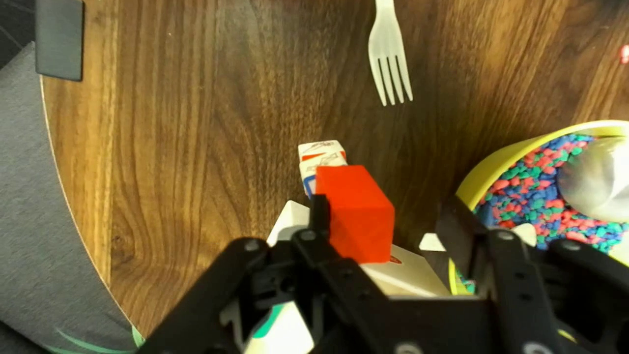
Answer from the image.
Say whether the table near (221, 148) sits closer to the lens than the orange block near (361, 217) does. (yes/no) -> no
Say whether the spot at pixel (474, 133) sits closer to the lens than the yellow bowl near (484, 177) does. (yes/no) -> no
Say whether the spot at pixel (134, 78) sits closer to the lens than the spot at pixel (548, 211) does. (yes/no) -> yes
